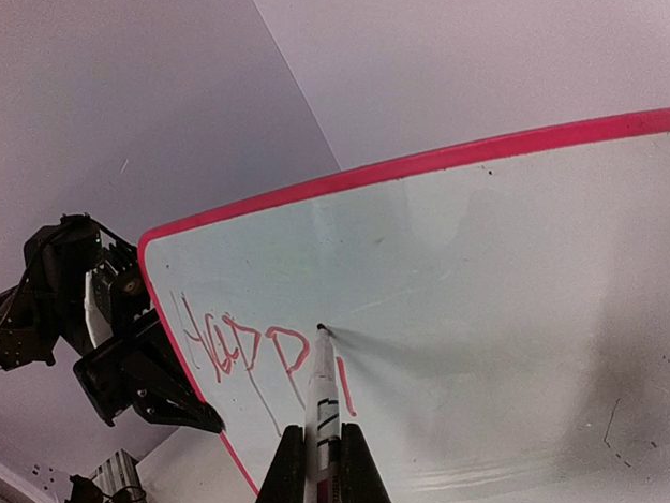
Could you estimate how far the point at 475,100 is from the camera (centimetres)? 46.6 cm
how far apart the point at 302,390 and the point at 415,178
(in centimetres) 11.0 cm
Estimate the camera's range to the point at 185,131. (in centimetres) 60.9 cm
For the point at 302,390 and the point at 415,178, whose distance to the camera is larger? the point at 302,390
